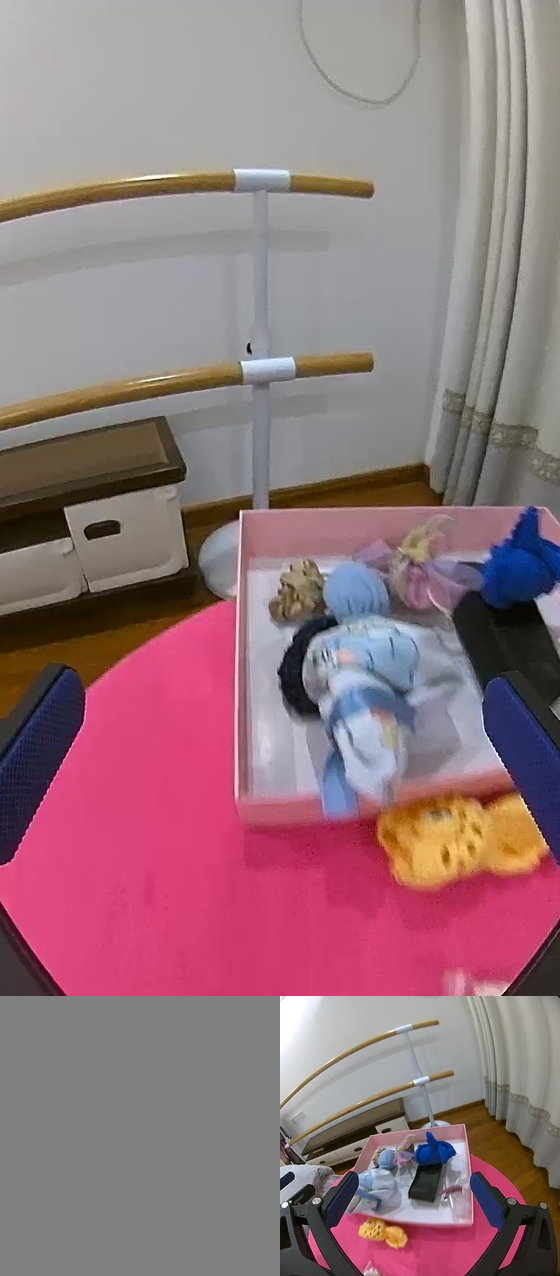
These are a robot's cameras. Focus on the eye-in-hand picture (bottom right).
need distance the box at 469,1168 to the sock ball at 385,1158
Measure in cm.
18.4

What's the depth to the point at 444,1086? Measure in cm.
137.3

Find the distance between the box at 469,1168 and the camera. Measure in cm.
24.6

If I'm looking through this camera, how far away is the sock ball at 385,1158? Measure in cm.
29.8

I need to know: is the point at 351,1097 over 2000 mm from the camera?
nope

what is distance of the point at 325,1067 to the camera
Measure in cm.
77.4

